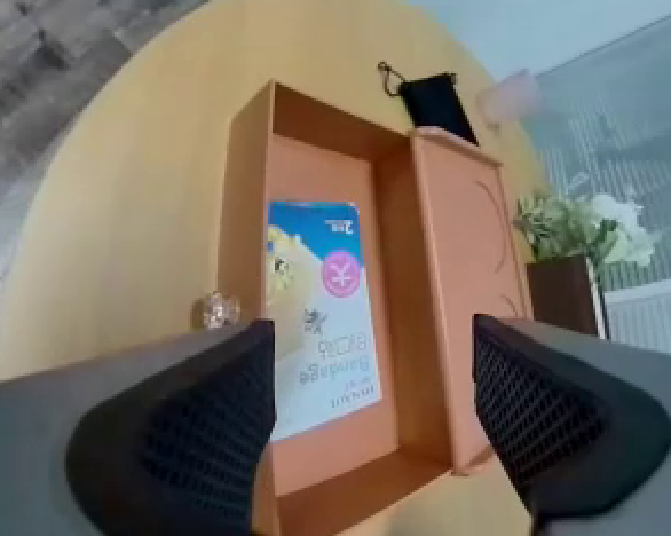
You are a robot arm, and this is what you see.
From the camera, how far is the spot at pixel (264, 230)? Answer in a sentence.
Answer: The camera sees the spot at pixel (264, 230) at a depth of 157 mm.
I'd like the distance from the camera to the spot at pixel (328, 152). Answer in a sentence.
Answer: From the lens, the spot at pixel (328, 152) is about 253 mm away.
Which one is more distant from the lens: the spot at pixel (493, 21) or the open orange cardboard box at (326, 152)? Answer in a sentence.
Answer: Seen from the camera, of the spot at pixel (493, 21) and the open orange cardboard box at (326, 152) the further one is the spot at pixel (493, 21).
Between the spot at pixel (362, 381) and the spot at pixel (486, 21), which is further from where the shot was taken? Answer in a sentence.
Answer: Depth comparison of the spot at pixel (486, 21) and the spot at pixel (362, 381): the farther is the spot at pixel (486, 21).
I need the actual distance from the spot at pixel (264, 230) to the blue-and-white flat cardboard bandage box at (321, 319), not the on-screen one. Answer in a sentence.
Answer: Going straight from the spot at pixel (264, 230) to the blue-and-white flat cardboard bandage box at (321, 319) covers 77 mm.
